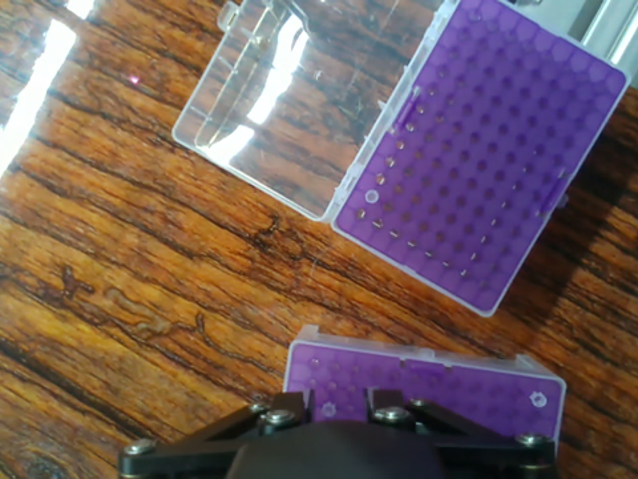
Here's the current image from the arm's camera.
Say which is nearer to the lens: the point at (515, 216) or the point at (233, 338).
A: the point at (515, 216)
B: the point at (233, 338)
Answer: A
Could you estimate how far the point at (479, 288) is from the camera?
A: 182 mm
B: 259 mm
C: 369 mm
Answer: B
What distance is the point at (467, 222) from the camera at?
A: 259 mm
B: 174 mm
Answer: A
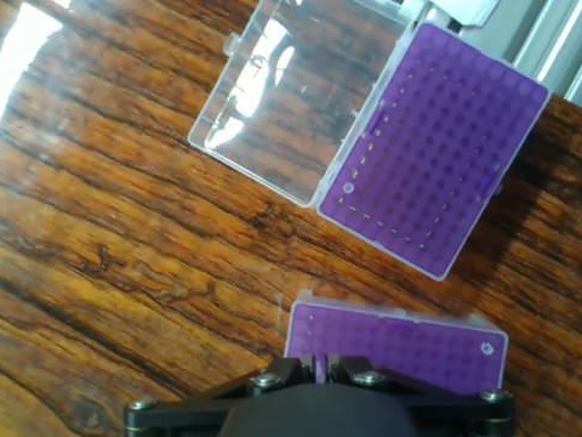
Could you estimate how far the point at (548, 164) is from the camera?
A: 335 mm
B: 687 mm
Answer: A
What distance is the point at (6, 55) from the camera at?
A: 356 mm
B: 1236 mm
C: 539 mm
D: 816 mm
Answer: A
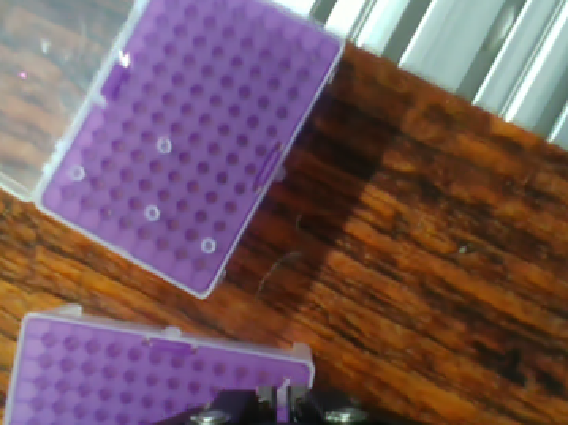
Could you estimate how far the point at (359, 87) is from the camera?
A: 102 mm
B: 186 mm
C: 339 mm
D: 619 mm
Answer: C
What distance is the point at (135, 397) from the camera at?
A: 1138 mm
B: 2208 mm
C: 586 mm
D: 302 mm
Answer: D
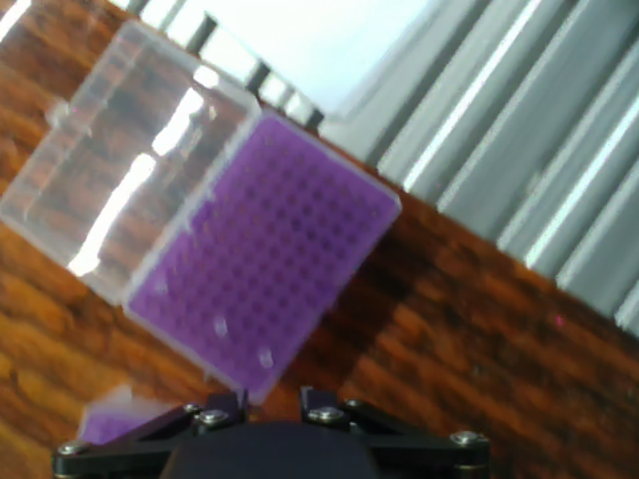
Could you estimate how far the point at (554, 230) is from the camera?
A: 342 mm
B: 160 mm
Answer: A
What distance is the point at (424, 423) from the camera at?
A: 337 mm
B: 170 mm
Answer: A
